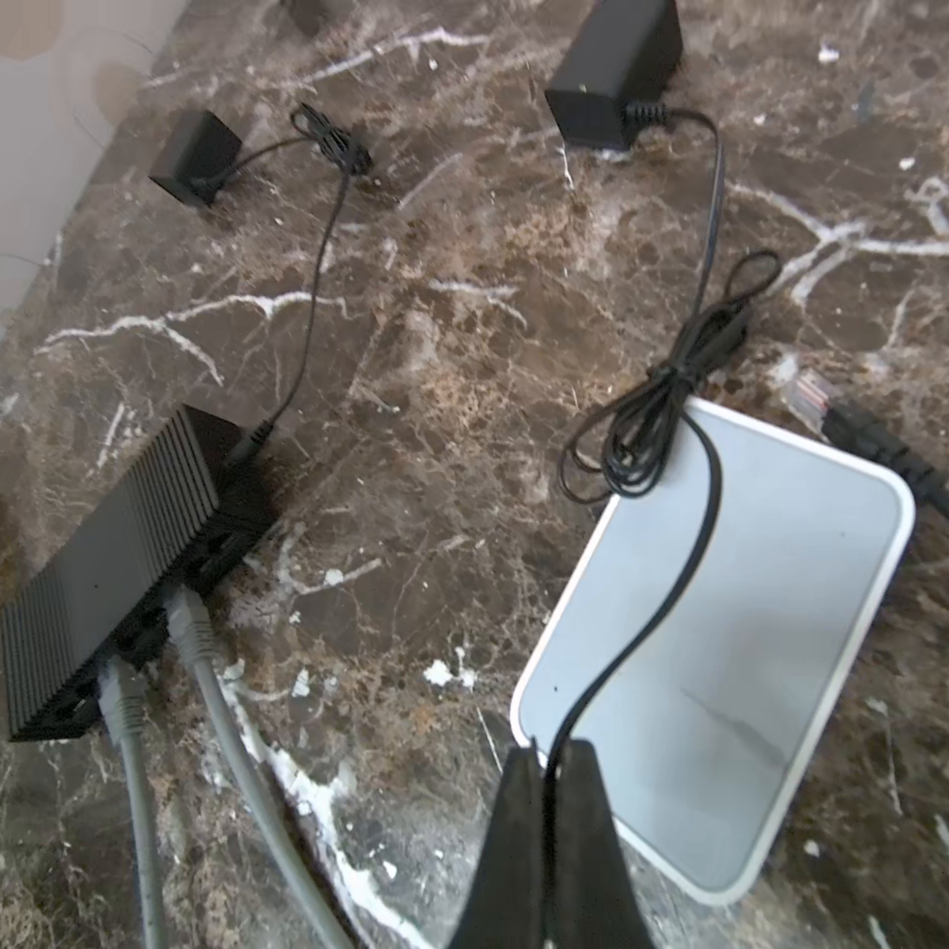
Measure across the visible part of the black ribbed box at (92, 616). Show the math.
Real span ≈ 13.8 cm
Edges: (8, 714), (215, 477)
Span in pixels = sqrt((215 - 8)^2 + (714 - 477)^2) = 315 px
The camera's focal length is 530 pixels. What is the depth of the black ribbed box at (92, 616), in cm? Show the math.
Depth = focal length * real span / span in pixels = 530 * 13.8 / 315 = 23.2 cm
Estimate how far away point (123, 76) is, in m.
0.508
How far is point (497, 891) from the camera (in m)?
0.063
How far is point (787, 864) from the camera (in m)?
0.133
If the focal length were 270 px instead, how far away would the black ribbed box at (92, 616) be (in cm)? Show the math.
Depth = focal length * real span / span in pixels = 270 * 13.8 / 315 = 11.8 cm
